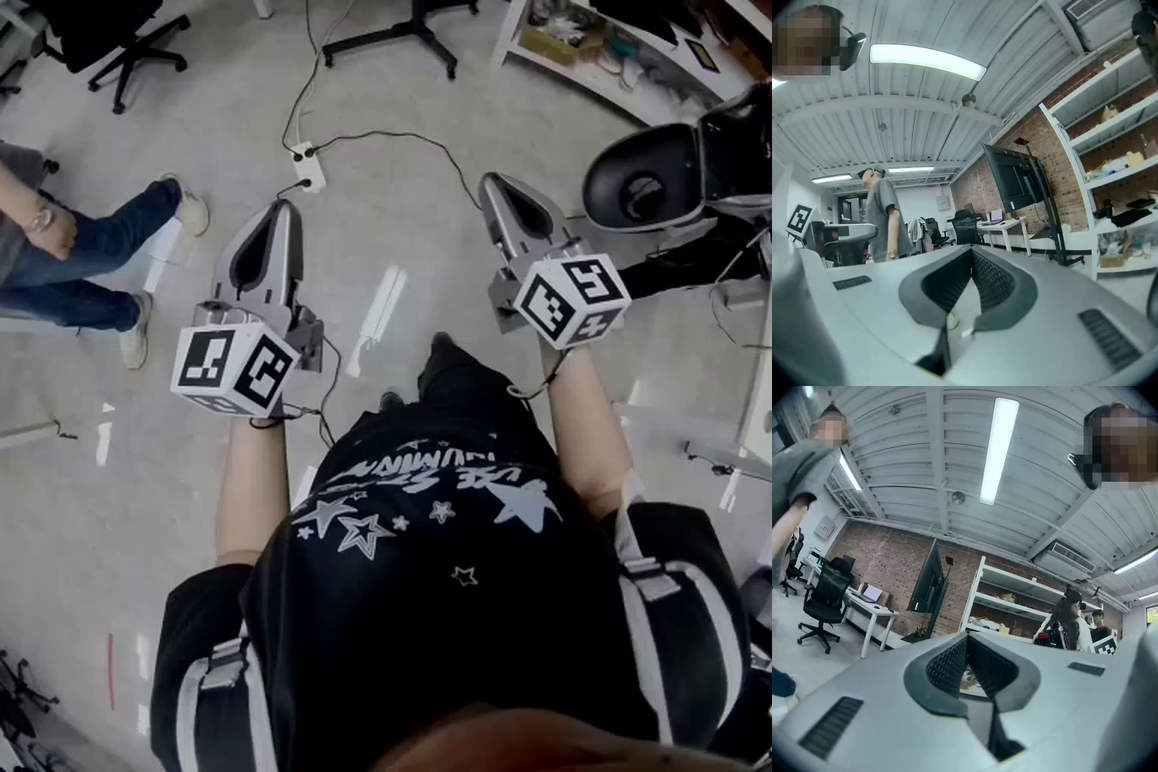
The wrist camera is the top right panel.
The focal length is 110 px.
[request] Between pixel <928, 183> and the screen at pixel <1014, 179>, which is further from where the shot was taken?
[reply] pixel <928, 183>
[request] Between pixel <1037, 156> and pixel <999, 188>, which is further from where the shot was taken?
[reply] pixel <1037, 156>
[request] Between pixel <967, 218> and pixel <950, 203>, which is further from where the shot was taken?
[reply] pixel <950, 203>
